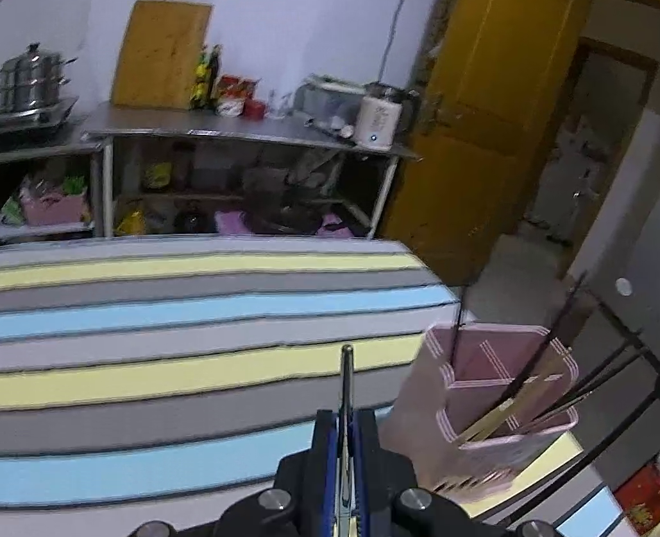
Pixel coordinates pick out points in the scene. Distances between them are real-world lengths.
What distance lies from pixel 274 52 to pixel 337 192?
0.690m

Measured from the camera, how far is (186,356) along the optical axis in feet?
1.268

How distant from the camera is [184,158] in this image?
1.415m

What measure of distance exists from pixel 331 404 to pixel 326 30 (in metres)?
1.559

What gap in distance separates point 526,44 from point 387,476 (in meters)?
1.895

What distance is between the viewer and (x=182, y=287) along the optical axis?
0.485 metres

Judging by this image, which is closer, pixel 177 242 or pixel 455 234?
pixel 177 242

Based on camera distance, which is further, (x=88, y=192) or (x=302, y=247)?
(x=88, y=192)

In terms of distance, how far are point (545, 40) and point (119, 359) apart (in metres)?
1.990

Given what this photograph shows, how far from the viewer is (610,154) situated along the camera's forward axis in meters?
2.943

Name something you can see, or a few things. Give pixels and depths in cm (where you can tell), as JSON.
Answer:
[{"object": "open yellow door", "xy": [502, 90], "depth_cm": 151.3}, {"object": "steamer pot", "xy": [31, 83]}, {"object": "pink utensil holder", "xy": [502, 417], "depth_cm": 27.2}, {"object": "striped tablecloth", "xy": [143, 366], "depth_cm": 36.0}, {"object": "thin metal chopstick", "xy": [346, 385]}]

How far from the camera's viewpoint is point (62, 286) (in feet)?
1.394

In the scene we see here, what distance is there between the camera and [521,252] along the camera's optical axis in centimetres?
298.0

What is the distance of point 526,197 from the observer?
10.269 feet

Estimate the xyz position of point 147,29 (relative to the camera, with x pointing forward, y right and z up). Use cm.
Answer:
(114.8, -66.6, 90.0)

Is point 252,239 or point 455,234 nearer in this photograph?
point 252,239

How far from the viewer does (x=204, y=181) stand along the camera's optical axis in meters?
1.484

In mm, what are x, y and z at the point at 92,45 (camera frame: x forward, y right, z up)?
(1110, -879, 862)
